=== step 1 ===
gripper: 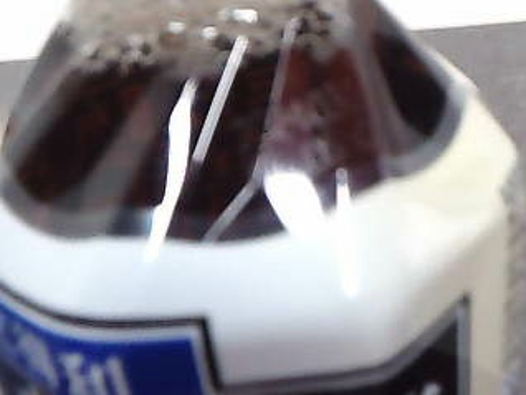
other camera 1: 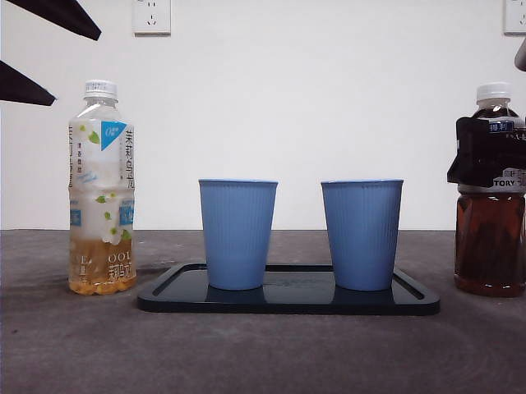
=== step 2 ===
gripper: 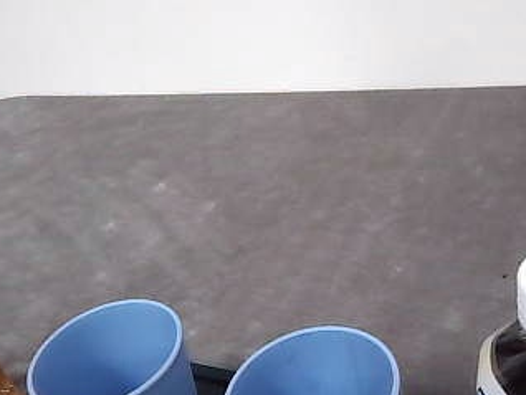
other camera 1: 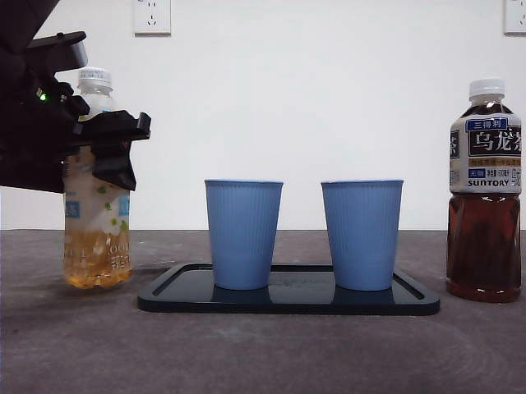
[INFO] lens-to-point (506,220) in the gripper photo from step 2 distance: 57 centimeters
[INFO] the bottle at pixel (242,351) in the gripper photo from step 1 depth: 6 centimeters
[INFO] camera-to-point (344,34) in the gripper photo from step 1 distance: 8 centimeters
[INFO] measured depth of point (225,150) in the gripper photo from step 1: 7 centimeters
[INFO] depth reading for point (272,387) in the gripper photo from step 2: 37 centimeters
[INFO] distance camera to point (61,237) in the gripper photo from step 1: 6 centimeters
